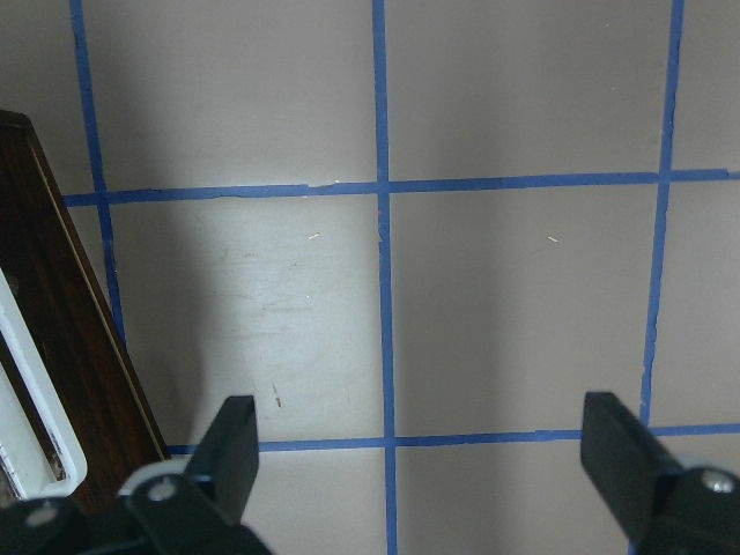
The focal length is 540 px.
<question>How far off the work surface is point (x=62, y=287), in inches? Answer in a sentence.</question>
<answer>Measured up from the work surface, point (x=62, y=287) is at 1.9 inches.</answer>
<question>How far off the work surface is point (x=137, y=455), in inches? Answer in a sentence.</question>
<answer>Measured up from the work surface, point (x=137, y=455) is at 1.9 inches.</answer>
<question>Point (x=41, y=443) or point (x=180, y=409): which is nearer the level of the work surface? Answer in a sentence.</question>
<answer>The one that's lower is point (x=180, y=409).</answer>
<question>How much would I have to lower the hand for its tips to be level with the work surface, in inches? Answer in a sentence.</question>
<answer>The tool tip's height over the work surface is 12.2 inches.</answer>
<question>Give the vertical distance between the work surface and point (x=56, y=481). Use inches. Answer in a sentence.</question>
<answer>Point (x=56, y=481) is 5.9 inches above the work surface.</answer>
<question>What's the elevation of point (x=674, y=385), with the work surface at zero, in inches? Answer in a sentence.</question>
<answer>Relative to the work surface, the height of point (x=674, y=385) is 0.0 inches.</answer>
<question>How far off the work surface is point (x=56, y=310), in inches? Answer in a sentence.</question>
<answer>Point (x=56, y=310) is 2.6 inches above the work surface.</answer>
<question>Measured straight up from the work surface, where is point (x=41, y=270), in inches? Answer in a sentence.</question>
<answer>Measured up from the work surface, point (x=41, y=270) is at 2.5 inches.</answer>
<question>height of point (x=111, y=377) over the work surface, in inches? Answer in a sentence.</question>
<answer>Relative to the work surface, the height of point (x=111, y=377) is 1.5 inches.</answer>
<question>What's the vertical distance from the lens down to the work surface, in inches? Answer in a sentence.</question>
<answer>The lens's height over the work surface is 18.0 inches.</answer>
